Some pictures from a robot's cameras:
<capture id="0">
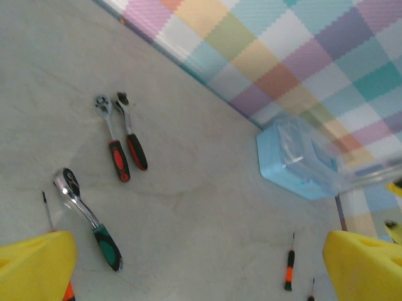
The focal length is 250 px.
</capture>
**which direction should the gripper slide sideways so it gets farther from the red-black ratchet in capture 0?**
Right.

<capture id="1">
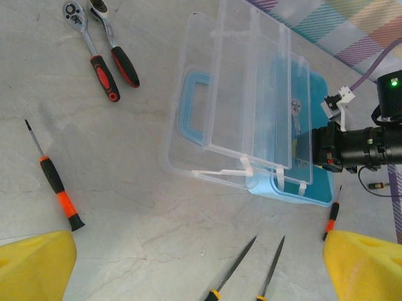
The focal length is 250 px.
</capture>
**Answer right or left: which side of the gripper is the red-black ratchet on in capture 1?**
Left.

